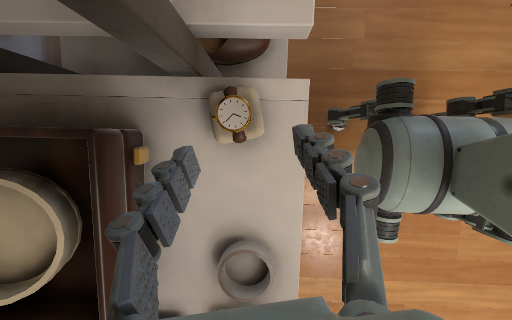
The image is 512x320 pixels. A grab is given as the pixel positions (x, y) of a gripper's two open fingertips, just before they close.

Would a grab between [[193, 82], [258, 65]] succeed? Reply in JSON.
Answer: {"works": false, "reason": "misses"}

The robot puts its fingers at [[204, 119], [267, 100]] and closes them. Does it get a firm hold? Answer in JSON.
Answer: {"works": true}

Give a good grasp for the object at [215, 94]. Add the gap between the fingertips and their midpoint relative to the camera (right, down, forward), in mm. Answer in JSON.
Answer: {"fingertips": [[203, 123], [272, 110]], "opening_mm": 72, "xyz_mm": [-18, -43, 223]}

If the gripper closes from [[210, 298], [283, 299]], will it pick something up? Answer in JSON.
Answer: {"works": false, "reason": "slips"}

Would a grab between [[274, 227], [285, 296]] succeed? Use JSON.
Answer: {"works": false, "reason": "slips"}

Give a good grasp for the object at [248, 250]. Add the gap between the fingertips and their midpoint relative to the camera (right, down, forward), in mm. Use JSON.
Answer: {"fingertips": [[210, 262], [284, 271]], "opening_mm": 83, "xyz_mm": [-10, 119, 247]}

